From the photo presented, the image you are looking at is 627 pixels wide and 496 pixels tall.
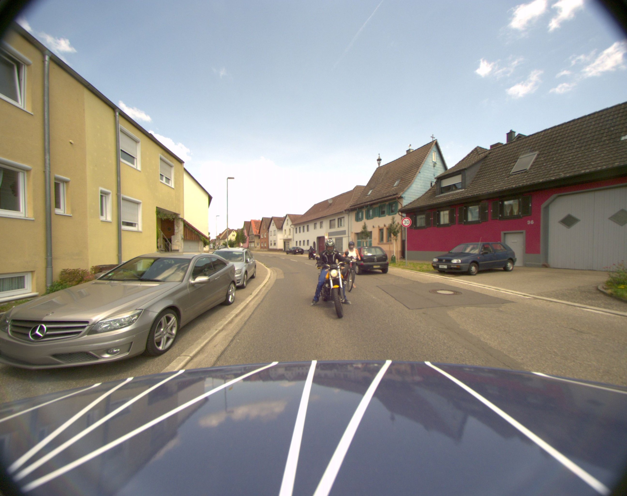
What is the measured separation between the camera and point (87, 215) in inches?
288

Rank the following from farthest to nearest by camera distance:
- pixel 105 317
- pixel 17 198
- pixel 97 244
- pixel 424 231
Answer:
pixel 424 231
pixel 97 244
pixel 17 198
pixel 105 317

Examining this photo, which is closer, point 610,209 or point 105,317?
point 105,317

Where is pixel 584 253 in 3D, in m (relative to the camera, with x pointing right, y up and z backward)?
(12.56, -0.15, -10.25)

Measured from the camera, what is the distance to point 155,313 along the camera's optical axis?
3.10 m

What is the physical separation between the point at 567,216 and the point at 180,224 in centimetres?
2105

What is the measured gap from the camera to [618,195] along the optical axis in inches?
369

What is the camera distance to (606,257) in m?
9.69

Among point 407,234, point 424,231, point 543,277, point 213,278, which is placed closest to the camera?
point 213,278

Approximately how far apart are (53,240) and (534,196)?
20049 mm

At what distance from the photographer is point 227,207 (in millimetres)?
21137

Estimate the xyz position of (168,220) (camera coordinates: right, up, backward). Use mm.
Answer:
(-9291, 1868, -13963)

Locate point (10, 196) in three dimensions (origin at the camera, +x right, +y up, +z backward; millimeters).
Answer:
(-7657, 1363, -5546)

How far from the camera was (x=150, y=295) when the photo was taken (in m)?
3.44

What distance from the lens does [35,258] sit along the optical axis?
579 centimetres

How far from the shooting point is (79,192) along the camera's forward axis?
7.02 metres

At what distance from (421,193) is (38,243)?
24220 mm

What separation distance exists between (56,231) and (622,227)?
20.6 meters

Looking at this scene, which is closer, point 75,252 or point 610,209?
point 75,252

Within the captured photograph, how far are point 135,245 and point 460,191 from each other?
19576mm

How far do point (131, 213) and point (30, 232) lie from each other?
412cm

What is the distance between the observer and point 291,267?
18133mm

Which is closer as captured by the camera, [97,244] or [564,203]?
[97,244]
